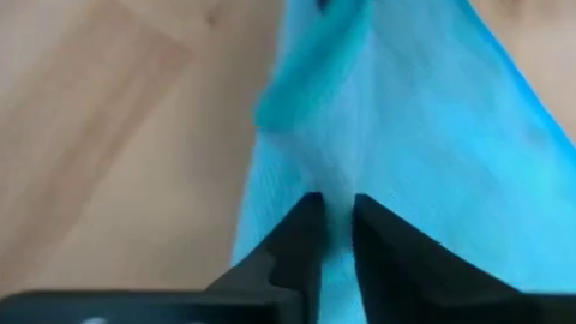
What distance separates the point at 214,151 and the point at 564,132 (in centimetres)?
20.8

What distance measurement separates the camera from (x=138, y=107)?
12.4 centimetres

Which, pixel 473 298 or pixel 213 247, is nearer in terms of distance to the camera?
pixel 473 298

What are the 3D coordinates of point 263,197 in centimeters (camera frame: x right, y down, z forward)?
(-0.8, 1.2, 13.2)

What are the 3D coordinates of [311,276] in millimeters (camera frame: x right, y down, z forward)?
(4, 20, 68)

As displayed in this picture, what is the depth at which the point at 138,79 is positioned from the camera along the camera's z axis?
125 mm

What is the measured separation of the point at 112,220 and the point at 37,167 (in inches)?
0.96

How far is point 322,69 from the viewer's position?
141 millimetres

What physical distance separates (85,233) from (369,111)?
111 millimetres

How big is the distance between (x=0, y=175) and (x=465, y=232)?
0.171m

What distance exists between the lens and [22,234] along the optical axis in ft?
0.346

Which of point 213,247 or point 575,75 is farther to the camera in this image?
point 575,75

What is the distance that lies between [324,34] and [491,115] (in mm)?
108

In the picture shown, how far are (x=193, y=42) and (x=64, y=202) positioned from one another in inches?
2.57

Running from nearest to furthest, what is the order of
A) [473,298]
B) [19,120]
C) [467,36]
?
[473,298]
[19,120]
[467,36]

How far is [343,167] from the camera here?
0.475 ft

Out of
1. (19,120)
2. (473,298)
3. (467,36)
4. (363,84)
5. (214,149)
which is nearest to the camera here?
(473,298)

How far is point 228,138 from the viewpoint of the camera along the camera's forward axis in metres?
0.134

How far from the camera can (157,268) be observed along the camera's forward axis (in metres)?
0.118

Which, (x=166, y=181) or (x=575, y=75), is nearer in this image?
(x=166, y=181)

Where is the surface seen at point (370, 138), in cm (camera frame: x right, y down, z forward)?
(3.4, -1.0, 15.8)

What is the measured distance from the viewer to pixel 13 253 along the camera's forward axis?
10.4 centimetres

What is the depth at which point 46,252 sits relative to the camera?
0.351 feet
